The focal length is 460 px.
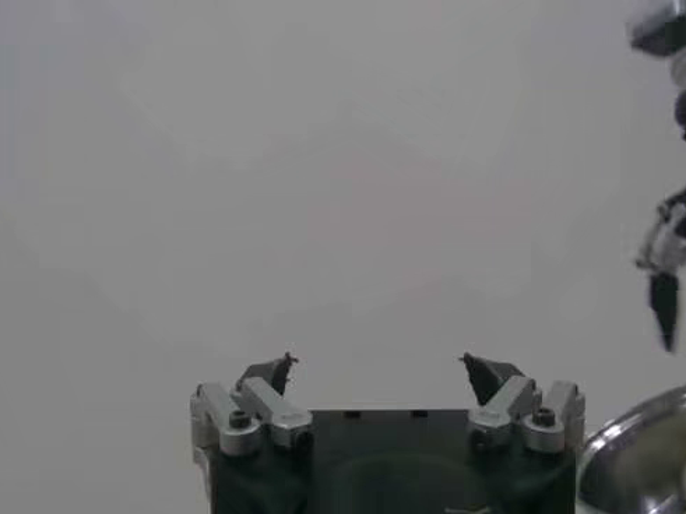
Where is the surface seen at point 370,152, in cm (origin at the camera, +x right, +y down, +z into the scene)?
(3.8, -14.1, 62.6)

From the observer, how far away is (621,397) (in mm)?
598

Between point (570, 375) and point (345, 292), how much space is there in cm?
31.9

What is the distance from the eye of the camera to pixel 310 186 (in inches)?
24.33

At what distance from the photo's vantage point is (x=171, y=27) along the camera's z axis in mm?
629

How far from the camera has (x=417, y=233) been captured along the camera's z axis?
617mm

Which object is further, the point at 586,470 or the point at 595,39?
the point at 595,39

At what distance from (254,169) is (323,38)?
0.207 m

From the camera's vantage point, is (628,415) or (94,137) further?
(94,137)

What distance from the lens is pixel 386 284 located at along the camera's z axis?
0.608m

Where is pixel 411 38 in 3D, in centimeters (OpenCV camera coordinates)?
(9.6, -30.6, 64.0)

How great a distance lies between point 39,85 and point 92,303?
0.987ft

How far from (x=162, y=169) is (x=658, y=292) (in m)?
0.568

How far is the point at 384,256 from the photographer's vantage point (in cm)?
61.2

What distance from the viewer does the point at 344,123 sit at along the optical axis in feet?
2.061

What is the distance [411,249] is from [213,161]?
0.289m

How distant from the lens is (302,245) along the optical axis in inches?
24.00

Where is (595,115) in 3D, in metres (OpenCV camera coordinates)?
(0.363, -0.203, 0.646)

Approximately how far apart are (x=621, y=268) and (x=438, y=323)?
27.1 cm

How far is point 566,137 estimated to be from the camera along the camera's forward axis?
641mm

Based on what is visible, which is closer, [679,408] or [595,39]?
[679,408]
